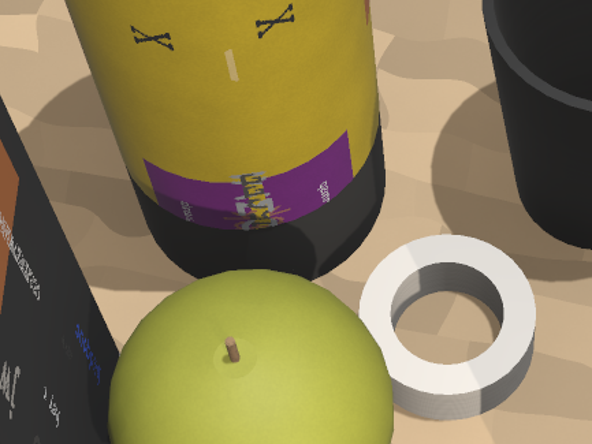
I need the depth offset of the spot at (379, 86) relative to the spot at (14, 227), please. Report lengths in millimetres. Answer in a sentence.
Depth difference is 156 mm.
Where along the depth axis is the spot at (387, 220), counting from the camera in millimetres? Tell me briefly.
Estimated at 507 mm.
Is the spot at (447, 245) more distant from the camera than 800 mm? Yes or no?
no
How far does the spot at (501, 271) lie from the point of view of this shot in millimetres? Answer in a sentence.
I'd estimate 474 mm.
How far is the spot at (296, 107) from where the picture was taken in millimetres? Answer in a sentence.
I'd estimate 418 mm.
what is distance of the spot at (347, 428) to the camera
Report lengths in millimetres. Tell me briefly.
Roughly 416 mm.
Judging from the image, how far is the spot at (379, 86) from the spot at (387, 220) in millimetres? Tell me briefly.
roughly 49 mm
